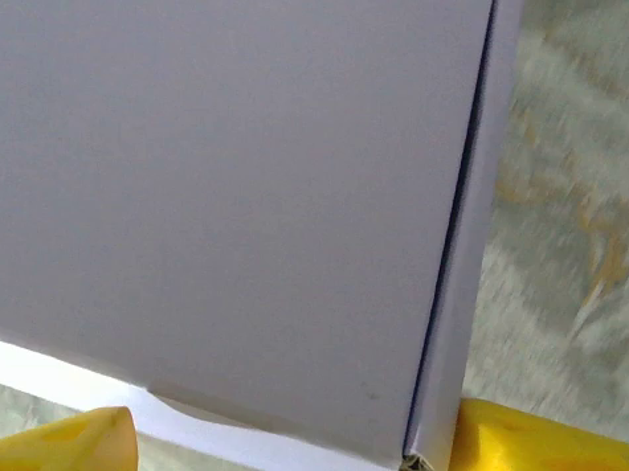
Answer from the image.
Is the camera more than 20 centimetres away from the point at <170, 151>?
no
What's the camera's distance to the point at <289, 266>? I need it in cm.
9.8 centimetres
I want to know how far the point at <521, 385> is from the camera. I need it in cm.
19.2 centimetres
